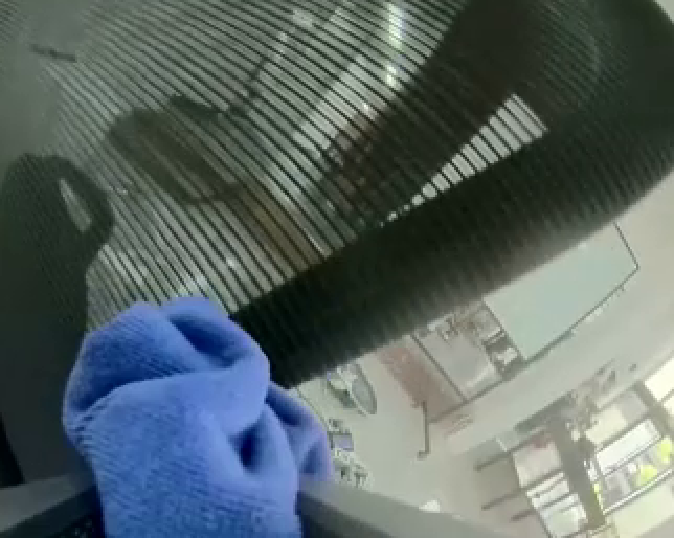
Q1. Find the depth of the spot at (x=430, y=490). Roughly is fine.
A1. By my estimate, the spot at (x=430, y=490) is 177 centimeters from the camera.

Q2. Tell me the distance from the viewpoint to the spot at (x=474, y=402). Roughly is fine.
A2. The distance from the camera to the spot at (x=474, y=402) is 234 centimeters.

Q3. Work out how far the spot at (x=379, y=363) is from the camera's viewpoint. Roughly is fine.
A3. Looking through the camera, the spot at (x=379, y=363) is about 222 centimeters away.

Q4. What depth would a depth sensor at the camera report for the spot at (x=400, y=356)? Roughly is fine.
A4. Looking through the camera, the spot at (x=400, y=356) is about 230 centimeters away.

